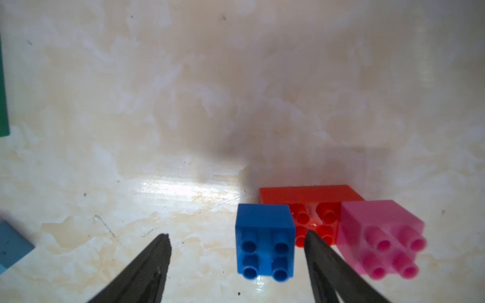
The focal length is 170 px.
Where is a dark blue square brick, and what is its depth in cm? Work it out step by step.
Position in the image: (265, 225)
Endpoints: (236, 242), (294, 243)
Span in the image = sqrt((294 - 236)^2 + (243 - 242)^2) = 58 px
Actual span: about 3.0 cm
Distance = focal length * actual span / span in the image = 170 * 3.0 / 58 = 8.8 cm
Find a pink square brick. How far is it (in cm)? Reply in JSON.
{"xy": [381, 240], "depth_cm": 8.3}
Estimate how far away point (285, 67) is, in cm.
10.6
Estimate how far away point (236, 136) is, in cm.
11.8
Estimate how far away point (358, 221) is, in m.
0.090
